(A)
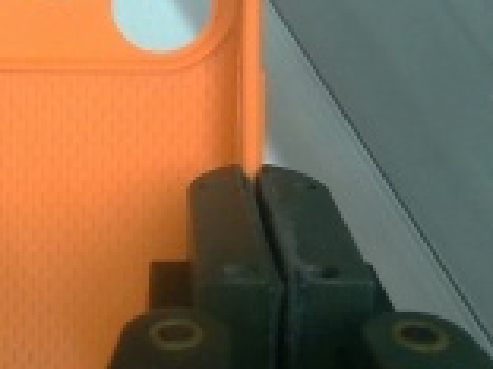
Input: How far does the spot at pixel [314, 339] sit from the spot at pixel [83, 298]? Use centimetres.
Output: 4.0
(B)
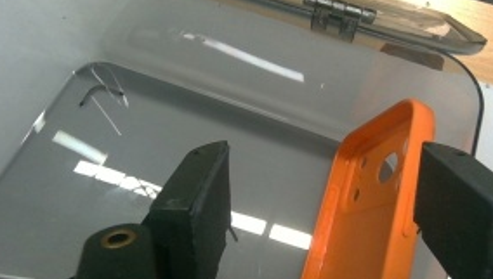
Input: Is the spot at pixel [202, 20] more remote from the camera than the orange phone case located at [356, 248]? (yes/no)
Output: Yes.
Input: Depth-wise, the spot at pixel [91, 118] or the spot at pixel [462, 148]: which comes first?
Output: spot at pixel [462, 148]
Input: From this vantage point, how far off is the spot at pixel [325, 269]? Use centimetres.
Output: 19.3
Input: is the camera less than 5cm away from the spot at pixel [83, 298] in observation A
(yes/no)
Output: No.
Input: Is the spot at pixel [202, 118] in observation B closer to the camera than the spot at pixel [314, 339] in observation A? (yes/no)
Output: No.
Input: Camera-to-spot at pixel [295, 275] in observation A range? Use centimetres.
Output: 7.2
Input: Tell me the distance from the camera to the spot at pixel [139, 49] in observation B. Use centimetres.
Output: 27.2
